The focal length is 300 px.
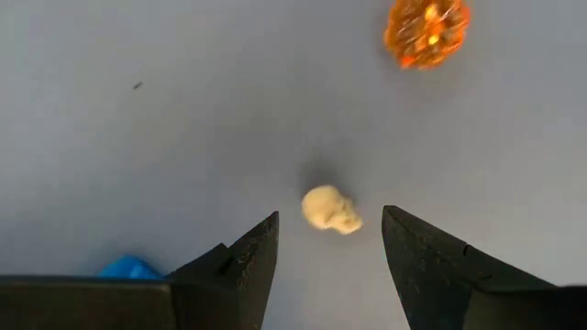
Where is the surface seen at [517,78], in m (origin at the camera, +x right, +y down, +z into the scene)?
(0.080, -0.032, 0.105)

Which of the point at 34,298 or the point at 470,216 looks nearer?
the point at 34,298

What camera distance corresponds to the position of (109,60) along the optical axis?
99mm

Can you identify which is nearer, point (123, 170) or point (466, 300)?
point (466, 300)

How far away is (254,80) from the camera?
103 mm

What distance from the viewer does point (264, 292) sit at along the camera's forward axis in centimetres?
8.3

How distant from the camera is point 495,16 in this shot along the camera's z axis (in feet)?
0.315

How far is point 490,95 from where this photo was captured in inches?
4.25

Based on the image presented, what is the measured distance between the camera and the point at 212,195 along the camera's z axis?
12.5cm

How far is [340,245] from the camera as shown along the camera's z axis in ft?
0.456

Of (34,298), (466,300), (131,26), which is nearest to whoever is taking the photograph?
(34,298)

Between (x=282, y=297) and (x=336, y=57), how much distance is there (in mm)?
120

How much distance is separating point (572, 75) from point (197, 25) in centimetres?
13.2

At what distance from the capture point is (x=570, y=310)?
0.129ft

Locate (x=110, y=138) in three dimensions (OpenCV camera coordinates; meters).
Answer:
(-0.070, -0.011, 0.112)

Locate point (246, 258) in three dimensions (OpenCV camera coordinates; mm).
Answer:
(-11, 20, 65)

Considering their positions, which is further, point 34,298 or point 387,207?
point 387,207

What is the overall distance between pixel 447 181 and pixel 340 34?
7.5cm

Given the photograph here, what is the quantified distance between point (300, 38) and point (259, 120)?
0.105 feet

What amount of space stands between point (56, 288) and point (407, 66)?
107mm

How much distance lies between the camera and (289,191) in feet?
0.408

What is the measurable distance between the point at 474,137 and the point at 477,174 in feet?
0.058

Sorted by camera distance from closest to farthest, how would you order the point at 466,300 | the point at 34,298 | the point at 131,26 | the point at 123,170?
the point at 34,298 < the point at 466,300 < the point at 131,26 < the point at 123,170
